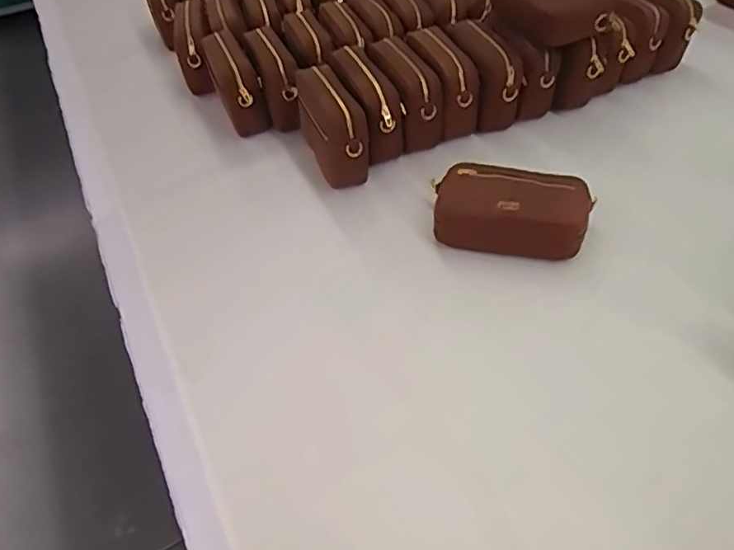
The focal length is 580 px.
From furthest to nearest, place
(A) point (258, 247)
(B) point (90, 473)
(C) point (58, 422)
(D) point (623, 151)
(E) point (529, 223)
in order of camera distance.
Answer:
(C) point (58, 422) > (B) point (90, 473) > (D) point (623, 151) > (A) point (258, 247) > (E) point (529, 223)

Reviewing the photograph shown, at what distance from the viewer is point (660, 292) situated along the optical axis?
28.34 inches

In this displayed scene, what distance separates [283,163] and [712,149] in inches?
26.76

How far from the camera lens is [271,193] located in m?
0.892

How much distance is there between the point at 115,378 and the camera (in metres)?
1.751

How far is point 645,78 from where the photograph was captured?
99.8 cm

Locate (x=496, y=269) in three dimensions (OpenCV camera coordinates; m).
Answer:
(0.166, -0.007, 0.747)

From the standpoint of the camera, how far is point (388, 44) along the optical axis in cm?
95.7

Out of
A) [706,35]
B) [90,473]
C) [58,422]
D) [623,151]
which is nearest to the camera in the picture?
[623,151]

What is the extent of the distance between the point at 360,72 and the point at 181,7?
491 mm

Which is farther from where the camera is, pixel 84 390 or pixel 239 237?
pixel 84 390

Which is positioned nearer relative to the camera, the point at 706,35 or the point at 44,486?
the point at 706,35

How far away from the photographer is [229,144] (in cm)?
98.8

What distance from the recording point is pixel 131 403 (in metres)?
1.655

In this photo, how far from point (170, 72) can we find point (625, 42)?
903 millimetres

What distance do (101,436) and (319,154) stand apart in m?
1.208

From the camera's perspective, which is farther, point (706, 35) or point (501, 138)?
point (706, 35)

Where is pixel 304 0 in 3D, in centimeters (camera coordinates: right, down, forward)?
(-12.1, -53.4, 113.6)

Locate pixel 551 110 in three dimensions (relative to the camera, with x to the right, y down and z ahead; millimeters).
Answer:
(302, -269, 957)

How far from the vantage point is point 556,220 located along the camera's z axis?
0.716 meters

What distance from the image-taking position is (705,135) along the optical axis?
3.064 ft

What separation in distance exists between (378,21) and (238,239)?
473mm

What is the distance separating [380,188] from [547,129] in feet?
0.979
